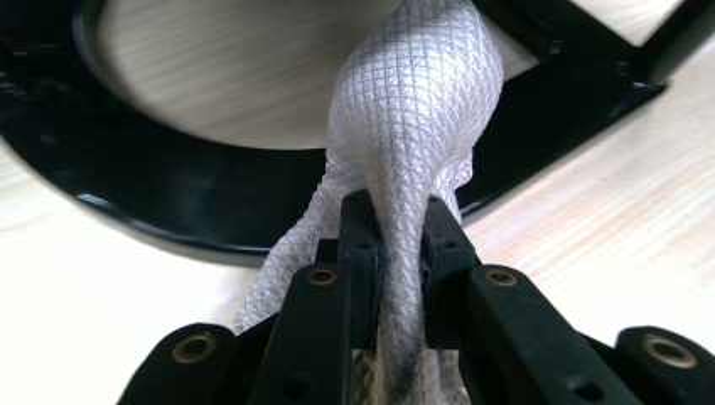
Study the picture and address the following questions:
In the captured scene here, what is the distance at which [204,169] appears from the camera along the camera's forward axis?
0.13 metres

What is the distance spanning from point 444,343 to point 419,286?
0.52 inches

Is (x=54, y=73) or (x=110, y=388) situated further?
(x=54, y=73)

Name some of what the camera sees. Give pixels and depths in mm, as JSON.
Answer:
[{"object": "table", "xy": [616, 228], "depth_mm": 131}, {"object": "white cloth", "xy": [413, 127], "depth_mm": 86}]

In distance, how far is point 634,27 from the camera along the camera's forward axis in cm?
18.4

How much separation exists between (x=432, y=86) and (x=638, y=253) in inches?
3.96

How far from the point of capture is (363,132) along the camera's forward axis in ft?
0.30

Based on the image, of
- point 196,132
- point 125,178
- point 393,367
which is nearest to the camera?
point 393,367

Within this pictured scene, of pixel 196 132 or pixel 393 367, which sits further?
pixel 196 132

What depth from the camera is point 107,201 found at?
0.12 m

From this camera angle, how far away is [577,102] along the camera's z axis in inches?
5.77

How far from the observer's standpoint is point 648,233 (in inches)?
5.13

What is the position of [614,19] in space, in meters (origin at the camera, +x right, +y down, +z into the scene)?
(0.134, -0.094, 0.187)

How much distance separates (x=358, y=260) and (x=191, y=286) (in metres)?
0.07

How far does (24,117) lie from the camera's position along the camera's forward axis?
5.13 inches

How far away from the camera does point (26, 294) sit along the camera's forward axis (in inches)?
4.44

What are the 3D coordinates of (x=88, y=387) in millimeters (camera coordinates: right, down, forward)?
(-75, 52, 102)

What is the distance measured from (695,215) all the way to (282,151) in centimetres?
15.4
